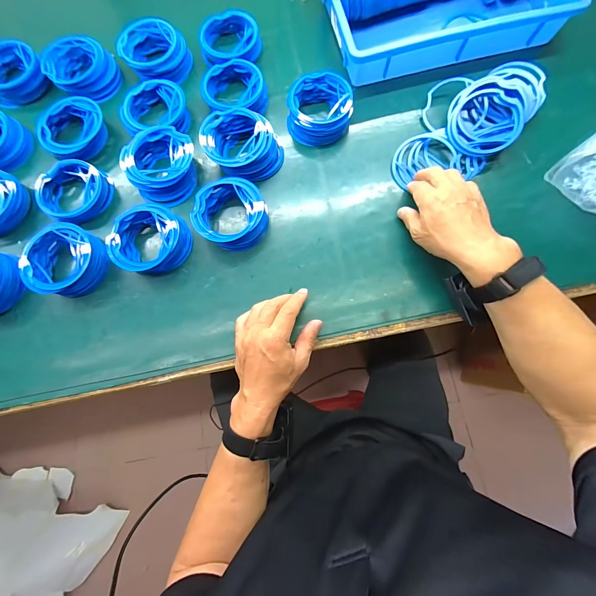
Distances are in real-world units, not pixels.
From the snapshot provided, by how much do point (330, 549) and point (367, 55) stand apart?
23.58 inches

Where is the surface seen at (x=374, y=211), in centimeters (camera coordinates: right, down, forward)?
(11.5, -13.1, 42.6)

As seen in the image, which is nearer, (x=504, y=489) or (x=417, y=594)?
(x=417, y=594)

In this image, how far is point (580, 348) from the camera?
0.276 meters

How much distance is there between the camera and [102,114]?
0.471 meters

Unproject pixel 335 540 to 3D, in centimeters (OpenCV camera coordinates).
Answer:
(3.1, 20.3, 23.6)

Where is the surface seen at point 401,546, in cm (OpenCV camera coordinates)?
(7.8, 18.8, 21.4)

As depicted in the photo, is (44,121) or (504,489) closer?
(44,121)

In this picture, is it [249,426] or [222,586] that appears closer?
[222,586]

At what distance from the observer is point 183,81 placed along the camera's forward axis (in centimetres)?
48.7

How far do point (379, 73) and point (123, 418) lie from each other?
1.447 m

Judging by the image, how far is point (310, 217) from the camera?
42.8 cm

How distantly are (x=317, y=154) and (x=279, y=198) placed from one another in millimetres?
96

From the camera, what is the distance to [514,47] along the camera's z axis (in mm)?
457

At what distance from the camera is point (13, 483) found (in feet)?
3.324

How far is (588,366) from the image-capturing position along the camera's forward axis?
0.893ft

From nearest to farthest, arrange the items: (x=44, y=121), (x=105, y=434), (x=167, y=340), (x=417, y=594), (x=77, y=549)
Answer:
(x=417, y=594) < (x=167, y=340) < (x=44, y=121) < (x=77, y=549) < (x=105, y=434)

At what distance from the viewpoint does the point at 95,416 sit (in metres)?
1.160

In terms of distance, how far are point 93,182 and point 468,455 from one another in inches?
54.37

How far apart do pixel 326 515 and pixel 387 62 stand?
1.995 feet

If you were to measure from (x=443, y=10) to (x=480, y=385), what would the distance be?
42.23 inches

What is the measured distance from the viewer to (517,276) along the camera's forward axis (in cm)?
29.9

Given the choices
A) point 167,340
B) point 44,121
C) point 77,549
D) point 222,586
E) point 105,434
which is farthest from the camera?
point 105,434
